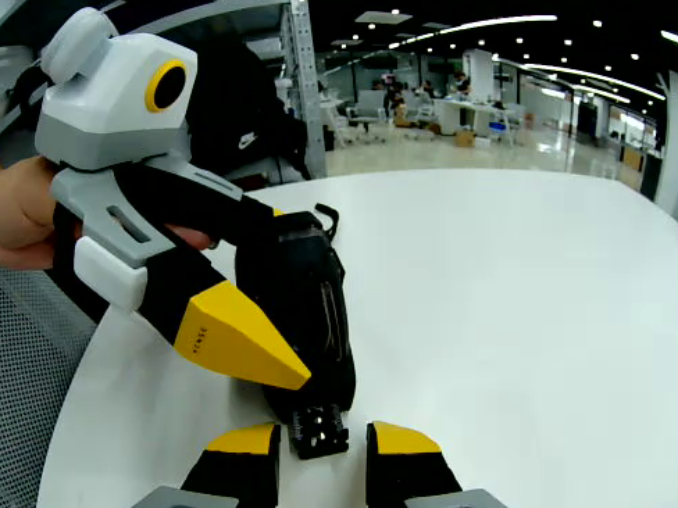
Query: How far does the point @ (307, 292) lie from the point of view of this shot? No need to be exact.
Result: 13cm
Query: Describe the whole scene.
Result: A large white table fills most of the view, with a black object on it beside a hand-held device that has a yellow tip. Two yellow and black jaws reach in from the bottom edge. Behind the table is an open office with desks, chairs, a shiny floor and a dark ceiling with bright lights.
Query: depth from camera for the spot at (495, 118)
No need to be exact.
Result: 386cm
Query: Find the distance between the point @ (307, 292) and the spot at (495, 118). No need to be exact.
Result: 501cm
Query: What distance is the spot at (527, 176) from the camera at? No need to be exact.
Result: 50cm
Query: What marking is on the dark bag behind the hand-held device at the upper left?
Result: It has a small white swoosh logo.
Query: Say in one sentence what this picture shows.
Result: A hand holds a white, black and yellow gripper device next to a black object on a white table, with another gripper's yellow-tipped jaws at the bottom edge.
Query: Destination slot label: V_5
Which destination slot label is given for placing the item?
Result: V_5
